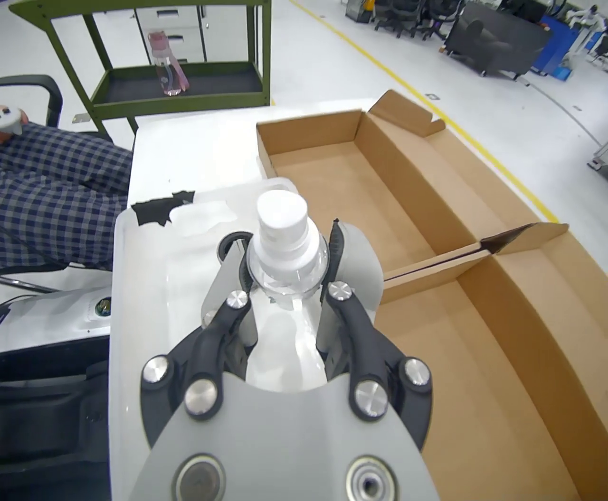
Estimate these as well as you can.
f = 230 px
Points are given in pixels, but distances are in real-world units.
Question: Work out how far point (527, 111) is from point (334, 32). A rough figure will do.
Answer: 234 cm

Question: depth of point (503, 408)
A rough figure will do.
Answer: 23 cm

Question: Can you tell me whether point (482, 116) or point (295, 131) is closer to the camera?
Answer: Point (295, 131)

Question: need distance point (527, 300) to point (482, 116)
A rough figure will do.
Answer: 233 cm

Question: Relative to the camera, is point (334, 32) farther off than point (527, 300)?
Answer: Yes

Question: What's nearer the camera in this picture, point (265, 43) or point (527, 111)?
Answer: Point (265, 43)

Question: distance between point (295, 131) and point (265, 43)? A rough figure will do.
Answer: 55 cm

